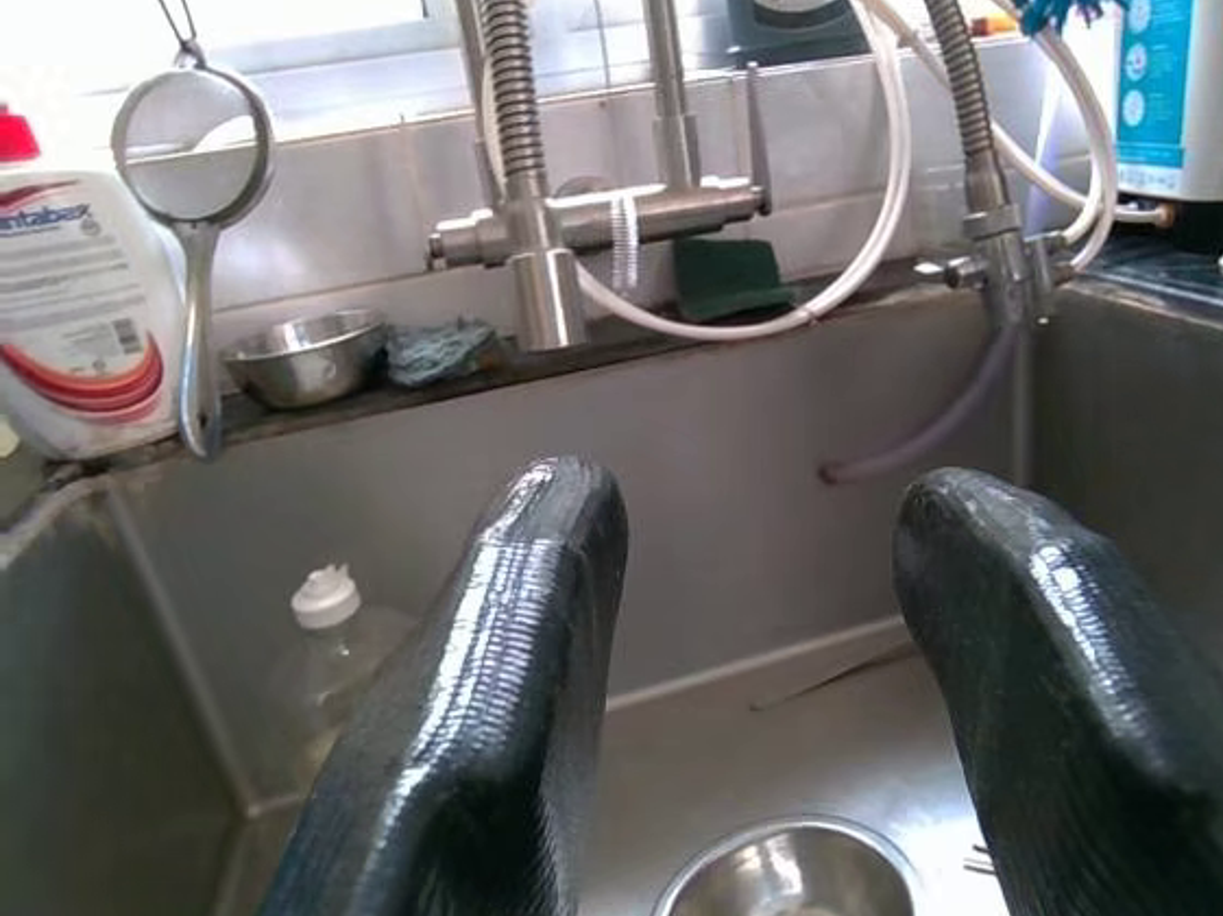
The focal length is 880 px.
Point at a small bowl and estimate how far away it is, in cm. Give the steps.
Location: (790, 904)
Endpoints: (663, 894), (912, 894)
Apparent size = 912 - 663 = 249 px
Real size ~ 11.9 cm
Distance from the camera = focal length * real size / apparent size = 880 * 11.9 / 249 = 42.1 cm
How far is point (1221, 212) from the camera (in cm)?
48.1
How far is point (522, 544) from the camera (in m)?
0.07
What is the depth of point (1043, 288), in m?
0.41
